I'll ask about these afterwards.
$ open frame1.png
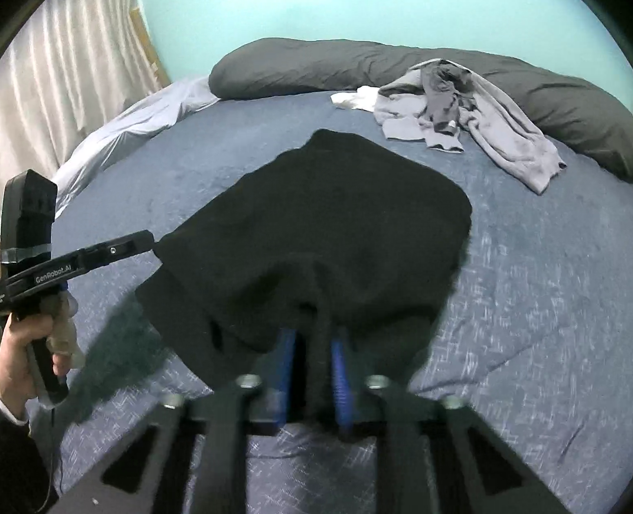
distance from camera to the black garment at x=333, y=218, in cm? approximately 16.7cm
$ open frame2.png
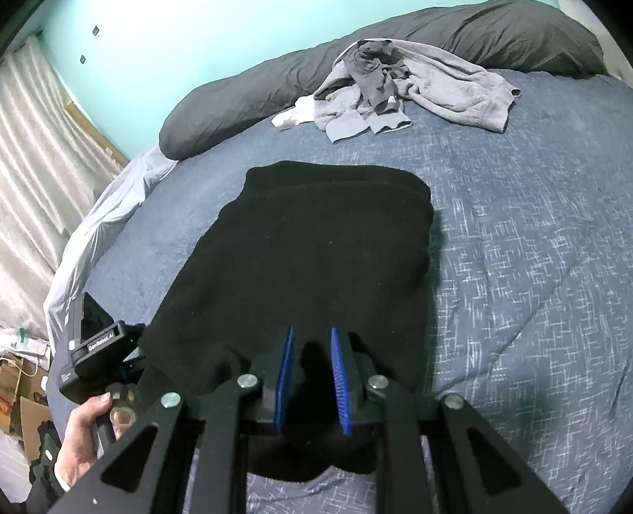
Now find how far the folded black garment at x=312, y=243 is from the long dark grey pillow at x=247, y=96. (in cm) approximately 79.0cm
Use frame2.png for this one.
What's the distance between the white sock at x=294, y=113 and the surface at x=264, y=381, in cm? approximately 67.5cm
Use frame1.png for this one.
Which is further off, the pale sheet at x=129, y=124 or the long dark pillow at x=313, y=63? the pale sheet
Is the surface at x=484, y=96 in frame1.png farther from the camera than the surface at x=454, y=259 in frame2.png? yes
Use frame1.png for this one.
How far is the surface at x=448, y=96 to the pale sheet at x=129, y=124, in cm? approximately 119.1cm
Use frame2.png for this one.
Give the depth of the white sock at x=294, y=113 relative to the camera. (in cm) approximately 59.6cm
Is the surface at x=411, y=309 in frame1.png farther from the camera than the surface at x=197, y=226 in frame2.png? no
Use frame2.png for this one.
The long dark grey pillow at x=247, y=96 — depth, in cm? approximately 70.5cm
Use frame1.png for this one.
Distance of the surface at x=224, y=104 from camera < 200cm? yes
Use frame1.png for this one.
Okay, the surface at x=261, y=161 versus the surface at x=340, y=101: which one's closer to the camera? the surface at x=261, y=161
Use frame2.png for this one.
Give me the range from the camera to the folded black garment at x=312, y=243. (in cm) approximately 17.8cm
